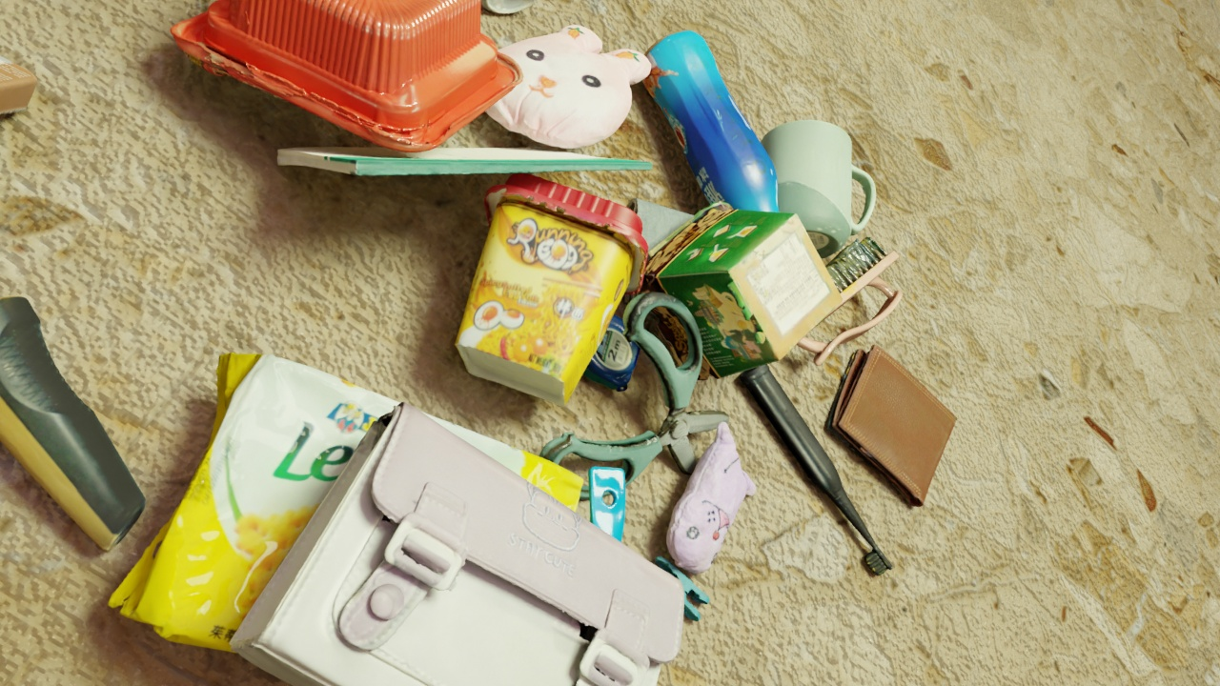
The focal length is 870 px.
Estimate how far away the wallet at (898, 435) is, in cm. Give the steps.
Edge pixels: (860, 350), (922, 505)
Physical size across the view: about 15.4 cm
Size in the image = sqrt((922 - 860)^2 + (505 - 350)^2) = 167 px
Depth = focal length * physical size / size in the image = 870 * 15.4 / 167 = 80.2 cm
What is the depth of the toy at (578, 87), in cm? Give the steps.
Edge pixels: (499, 50), (630, 111)
Physical size across the view: about 11.6 cm
Size in the image = sqrt((630 - 499)^2 + (111 - 50)^2) = 145 px
Depth = focal length * physical size / size in the image = 870 * 11.6 / 145 = 69.6 cm
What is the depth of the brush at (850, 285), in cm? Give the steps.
Edge pixels: (798, 345), (898, 253)
Physical size across the view: about 12.3 cm
Size in the image = sqrt((898 - 798)^2 + (345 - 253)^2) = 136 px
Depth = focal length * physical size / size in the image = 870 * 12.3 / 136 = 78.7 cm
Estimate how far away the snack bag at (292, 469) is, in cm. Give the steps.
Edge pixels: (216, 367), (573, 505)
Physical size across the view: about 22.6 cm
Size in the image = sqrt((573 - 216)^2 + (505 - 367)^2) = 383 px
Depth = focal length * physical size / size in the image = 870 * 22.6 / 383 = 51.3 cm
